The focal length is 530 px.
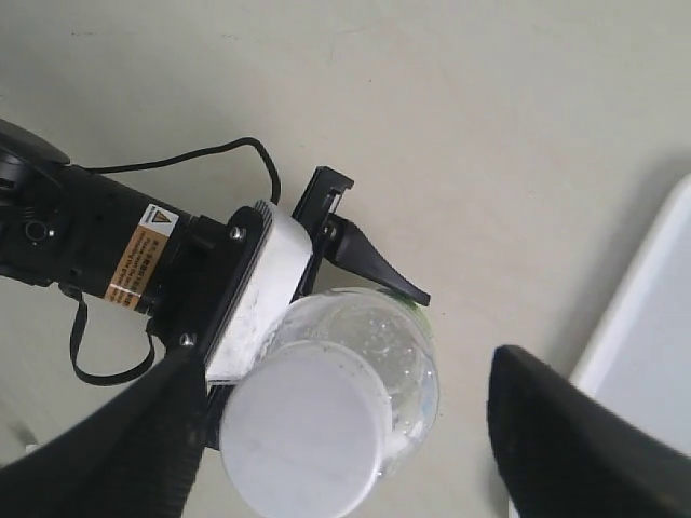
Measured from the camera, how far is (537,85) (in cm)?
36.4

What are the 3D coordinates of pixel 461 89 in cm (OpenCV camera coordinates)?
(8.2, -10.4, 37.1)

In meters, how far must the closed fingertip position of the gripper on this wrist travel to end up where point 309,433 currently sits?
0.016

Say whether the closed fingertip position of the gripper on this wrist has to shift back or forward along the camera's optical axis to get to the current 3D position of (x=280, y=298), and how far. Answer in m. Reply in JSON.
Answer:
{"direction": "forward", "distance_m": 0.095}

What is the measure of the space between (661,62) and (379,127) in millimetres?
189

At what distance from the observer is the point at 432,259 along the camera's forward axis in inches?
14.14

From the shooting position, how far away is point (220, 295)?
0.686ft

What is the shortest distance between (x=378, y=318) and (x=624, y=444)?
0.099 metres

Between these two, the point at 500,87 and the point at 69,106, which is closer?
the point at 500,87

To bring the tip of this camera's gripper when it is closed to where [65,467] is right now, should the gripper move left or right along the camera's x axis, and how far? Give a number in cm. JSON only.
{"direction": "left", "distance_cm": 3.9}

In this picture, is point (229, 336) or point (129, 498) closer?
point (129, 498)

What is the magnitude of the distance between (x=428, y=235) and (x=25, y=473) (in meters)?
0.309

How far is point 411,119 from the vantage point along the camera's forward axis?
374mm

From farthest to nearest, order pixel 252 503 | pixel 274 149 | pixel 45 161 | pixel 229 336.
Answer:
pixel 274 149 → pixel 45 161 → pixel 229 336 → pixel 252 503

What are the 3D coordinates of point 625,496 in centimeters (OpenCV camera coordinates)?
(3.5, 3.2, 6.7)

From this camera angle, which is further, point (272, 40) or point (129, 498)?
point (272, 40)

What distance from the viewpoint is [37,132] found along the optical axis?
1.357 feet

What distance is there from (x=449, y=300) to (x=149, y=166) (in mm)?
237

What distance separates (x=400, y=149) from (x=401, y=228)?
0.056m

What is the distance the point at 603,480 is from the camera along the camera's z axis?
7.3cm

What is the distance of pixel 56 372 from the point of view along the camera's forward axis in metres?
0.387

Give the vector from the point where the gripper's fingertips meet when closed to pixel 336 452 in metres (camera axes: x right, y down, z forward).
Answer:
(-0.003, 0.016, 0.003)

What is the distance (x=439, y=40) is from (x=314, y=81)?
3.66 inches

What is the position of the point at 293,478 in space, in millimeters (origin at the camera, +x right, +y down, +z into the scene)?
(-12, 56, 124)

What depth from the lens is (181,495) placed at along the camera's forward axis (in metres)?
0.105

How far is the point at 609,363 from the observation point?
33.0 cm

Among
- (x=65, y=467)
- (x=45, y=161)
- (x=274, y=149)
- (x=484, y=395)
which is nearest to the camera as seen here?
(x=65, y=467)
